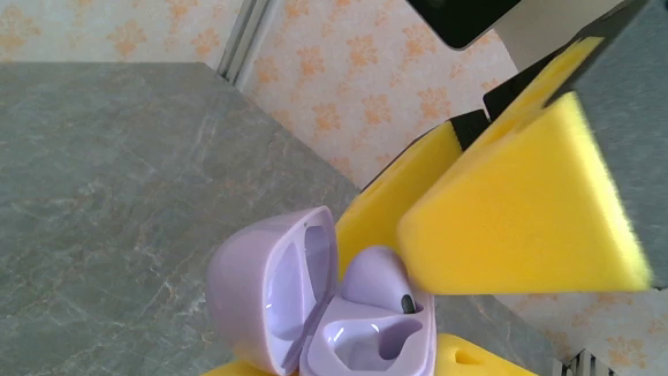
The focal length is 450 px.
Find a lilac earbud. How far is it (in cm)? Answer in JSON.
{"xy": [374, 280], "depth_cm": 8.3}
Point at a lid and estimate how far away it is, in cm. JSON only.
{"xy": [272, 275], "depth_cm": 6.6}
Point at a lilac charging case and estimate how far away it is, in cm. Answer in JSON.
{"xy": [364, 358], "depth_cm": 7.4}
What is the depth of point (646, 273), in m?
0.07
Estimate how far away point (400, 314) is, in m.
0.08
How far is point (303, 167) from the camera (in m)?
0.65
